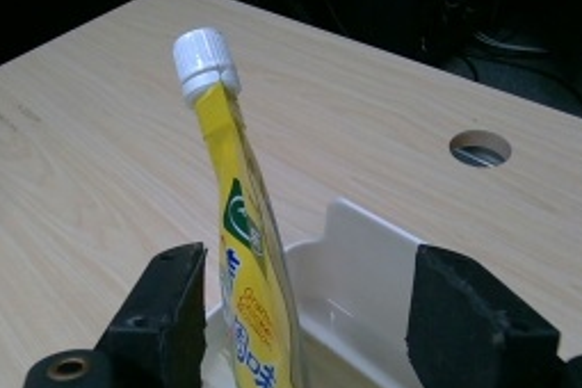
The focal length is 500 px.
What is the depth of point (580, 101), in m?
1.459
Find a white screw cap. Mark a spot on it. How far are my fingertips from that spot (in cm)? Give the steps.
Where the fingertips would meet: pixel (298, 273), depth ≈ 11.2 cm
White screw cap: pixel (201, 55), depth ≈ 16.8 cm
Forward = object depth - fingertip depth = 16.8 - 11.2 = 5.6 cm
Right of the fingertips ≈ -2.8 cm
Down from the fingertips ≈ -7.0 cm
Straight-line distance = √(forward² + right² + down²) = √(5.6² + (-2.8)² + (-7.0)²) = 9.4 cm
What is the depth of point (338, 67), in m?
0.528
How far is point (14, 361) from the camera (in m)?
0.344
